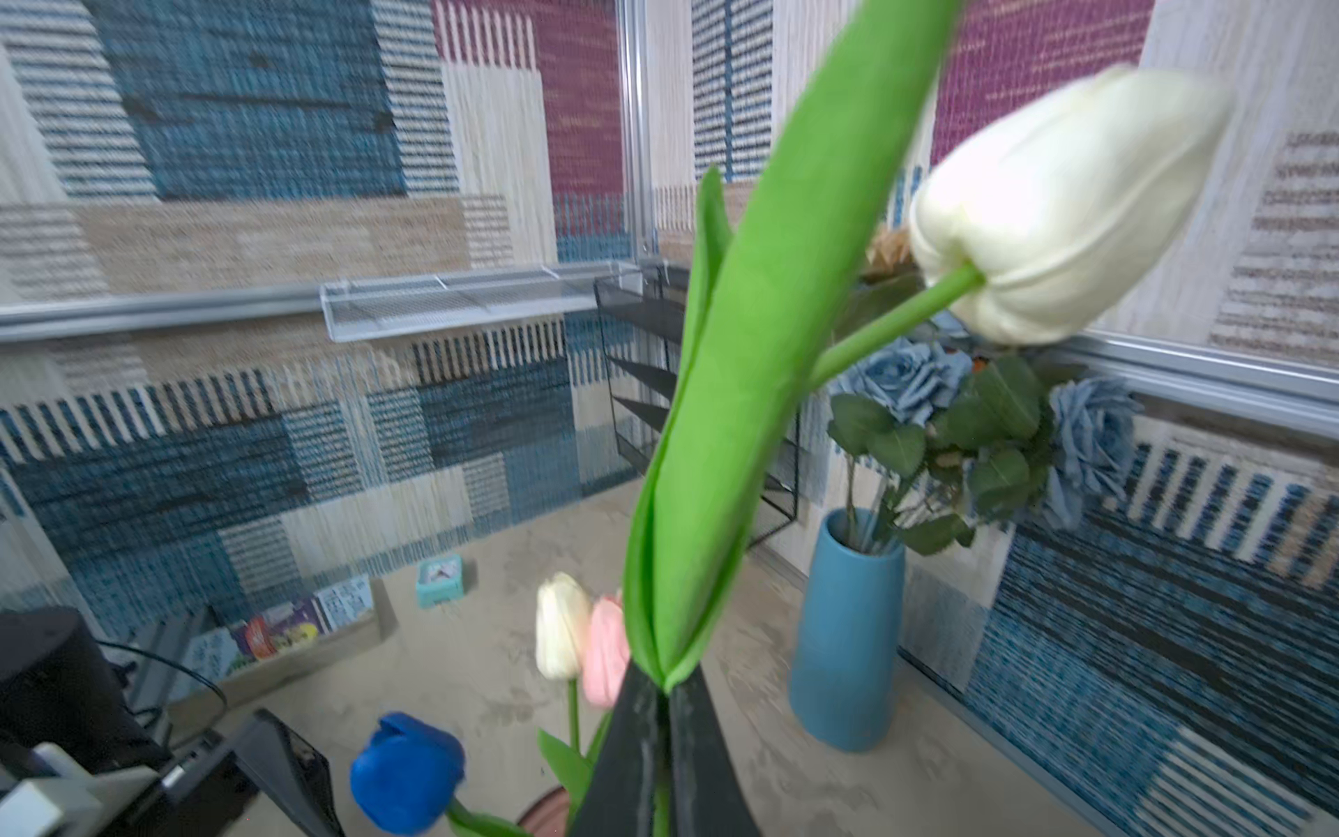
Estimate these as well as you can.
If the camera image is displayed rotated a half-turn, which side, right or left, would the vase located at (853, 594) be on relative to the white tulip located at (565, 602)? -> left
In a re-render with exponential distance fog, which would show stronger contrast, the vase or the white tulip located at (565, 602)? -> the white tulip
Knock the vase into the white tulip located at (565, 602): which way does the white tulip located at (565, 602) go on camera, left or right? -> left
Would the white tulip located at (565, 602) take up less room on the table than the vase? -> yes
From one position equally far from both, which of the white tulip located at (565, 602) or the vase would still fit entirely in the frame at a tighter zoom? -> the white tulip
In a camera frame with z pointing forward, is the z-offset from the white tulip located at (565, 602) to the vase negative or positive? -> positive
